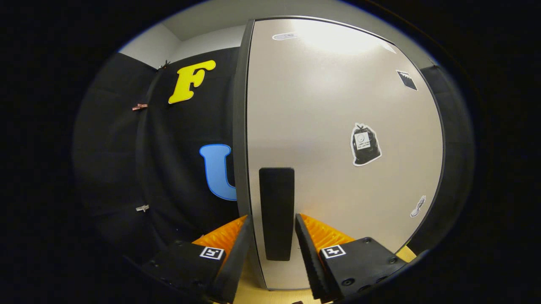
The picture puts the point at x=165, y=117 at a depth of fifty-four centimetres.
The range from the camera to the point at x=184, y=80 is fifty-two centimetres.
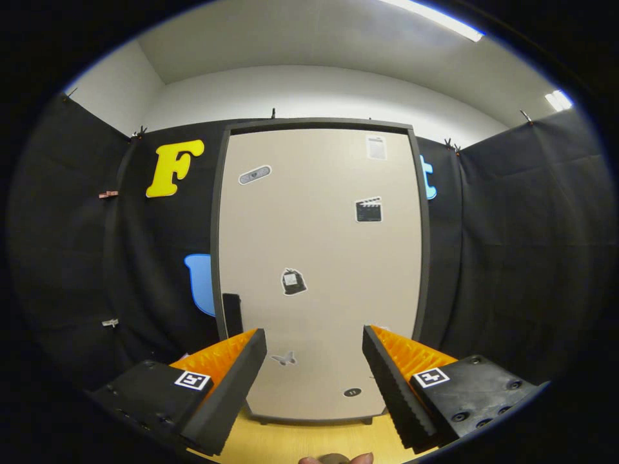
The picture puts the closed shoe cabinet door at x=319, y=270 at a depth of twenty-nine centimetres.
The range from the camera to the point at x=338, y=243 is thirty centimetres.
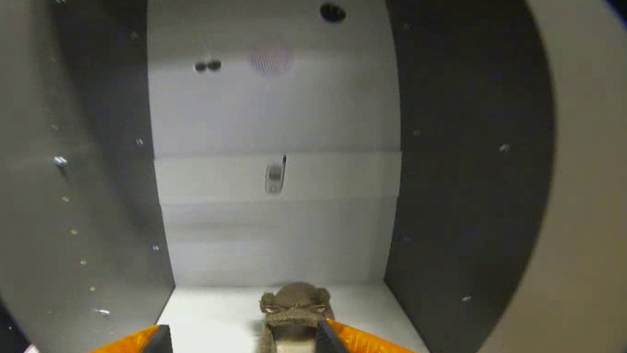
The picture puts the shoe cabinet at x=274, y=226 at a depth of forty-one centimetres.
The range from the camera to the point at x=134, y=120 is thirty centimetres.
